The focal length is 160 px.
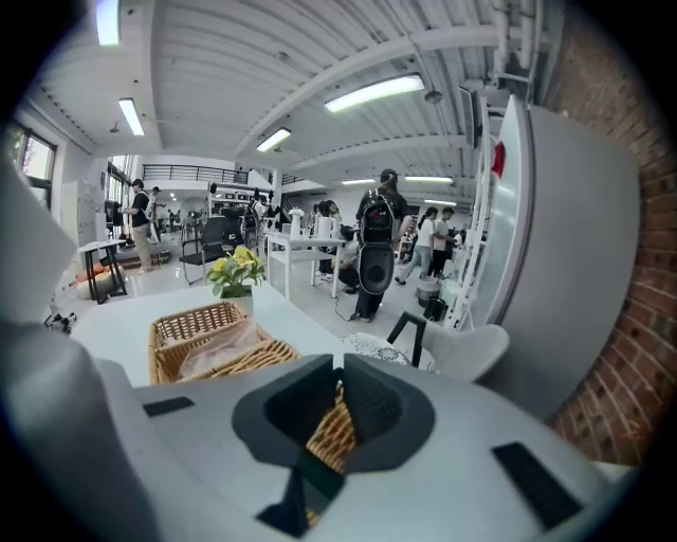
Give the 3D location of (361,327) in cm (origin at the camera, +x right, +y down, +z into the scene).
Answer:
(22.9, 58.9, 169.3)

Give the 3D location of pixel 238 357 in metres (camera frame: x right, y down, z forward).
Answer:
(-0.099, 0.082, 0.131)

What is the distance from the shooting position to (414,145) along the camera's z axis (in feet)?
8.127

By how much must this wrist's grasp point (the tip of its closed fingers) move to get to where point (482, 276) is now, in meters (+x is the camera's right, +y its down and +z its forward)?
(0.740, -0.037, 0.558)

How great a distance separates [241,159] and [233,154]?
1.106 feet

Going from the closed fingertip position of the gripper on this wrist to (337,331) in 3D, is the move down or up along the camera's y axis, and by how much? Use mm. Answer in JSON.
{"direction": "down", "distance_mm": 541}

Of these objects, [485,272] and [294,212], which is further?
[294,212]

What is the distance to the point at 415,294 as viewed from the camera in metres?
2.696

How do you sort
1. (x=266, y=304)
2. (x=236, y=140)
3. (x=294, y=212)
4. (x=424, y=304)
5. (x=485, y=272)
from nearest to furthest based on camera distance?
(x=266, y=304) → (x=485, y=272) → (x=294, y=212) → (x=424, y=304) → (x=236, y=140)

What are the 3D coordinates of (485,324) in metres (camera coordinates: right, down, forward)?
(0.480, 0.169, 0.412)

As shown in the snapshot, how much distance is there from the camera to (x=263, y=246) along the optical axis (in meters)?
3.494

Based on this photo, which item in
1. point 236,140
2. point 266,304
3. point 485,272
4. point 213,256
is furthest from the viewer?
point 236,140

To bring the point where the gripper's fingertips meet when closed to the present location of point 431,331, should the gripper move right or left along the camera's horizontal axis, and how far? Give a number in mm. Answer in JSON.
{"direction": "right", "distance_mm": 399}

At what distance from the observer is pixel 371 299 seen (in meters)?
1.771

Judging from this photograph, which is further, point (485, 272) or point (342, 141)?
point (342, 141)

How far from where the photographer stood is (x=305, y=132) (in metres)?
2.707

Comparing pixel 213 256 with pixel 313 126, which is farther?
pixel 313 126

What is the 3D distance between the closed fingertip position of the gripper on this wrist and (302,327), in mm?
271

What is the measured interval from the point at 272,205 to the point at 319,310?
12.617ft

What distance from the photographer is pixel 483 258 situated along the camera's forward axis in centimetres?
69.2

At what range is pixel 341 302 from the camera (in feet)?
7.107

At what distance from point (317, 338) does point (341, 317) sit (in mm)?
1559

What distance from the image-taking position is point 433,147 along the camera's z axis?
8.325 ft

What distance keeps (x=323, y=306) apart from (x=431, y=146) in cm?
345.6

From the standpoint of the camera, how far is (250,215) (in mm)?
3114

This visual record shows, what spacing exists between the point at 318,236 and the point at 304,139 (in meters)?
2.864

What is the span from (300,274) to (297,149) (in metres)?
3.284
